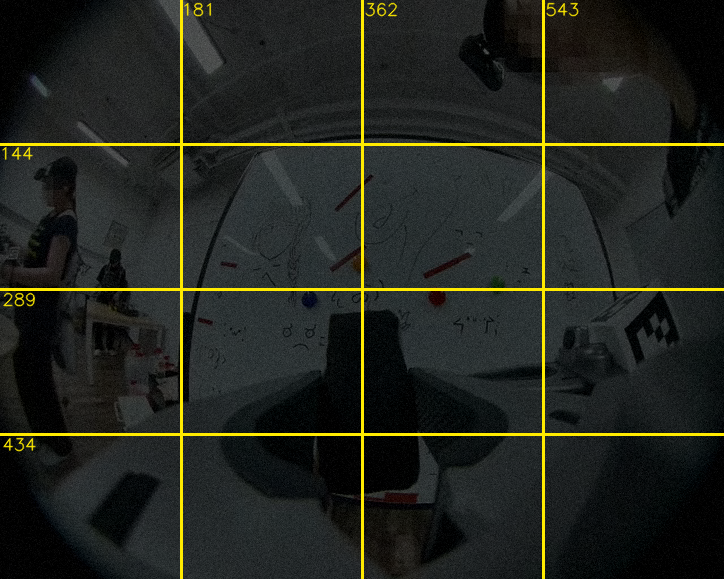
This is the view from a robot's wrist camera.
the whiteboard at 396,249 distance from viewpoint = 311 millimeters
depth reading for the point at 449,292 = 281 millimeters
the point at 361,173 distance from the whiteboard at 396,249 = 224 millimeters
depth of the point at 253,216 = 376 millimeters
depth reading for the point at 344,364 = 103 millimeters
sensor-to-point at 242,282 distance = 334 millimeters
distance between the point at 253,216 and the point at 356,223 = 277 millimeters
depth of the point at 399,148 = 381 millimeters
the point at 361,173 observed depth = 368 millimeters
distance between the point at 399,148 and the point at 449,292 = 403 millimeters
